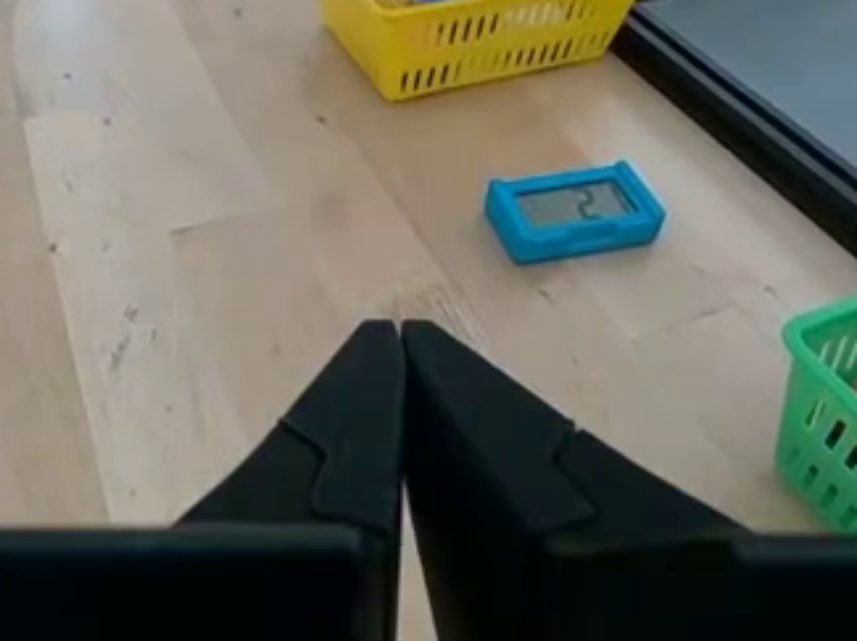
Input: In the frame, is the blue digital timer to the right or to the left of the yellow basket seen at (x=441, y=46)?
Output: right
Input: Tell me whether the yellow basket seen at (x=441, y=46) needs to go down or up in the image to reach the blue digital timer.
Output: down
